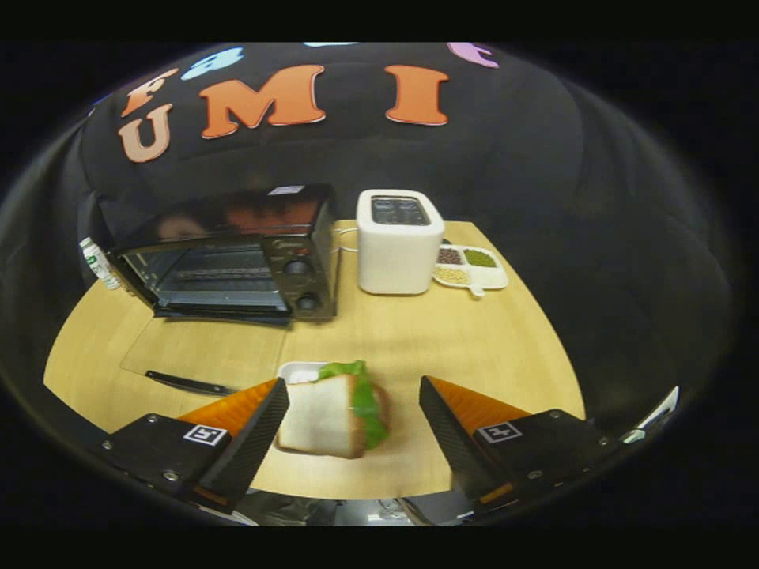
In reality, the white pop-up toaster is 11.8 cm wide.
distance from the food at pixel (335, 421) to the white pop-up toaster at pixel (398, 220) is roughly 30.6 cm
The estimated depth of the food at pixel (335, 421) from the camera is 18.9 cm.
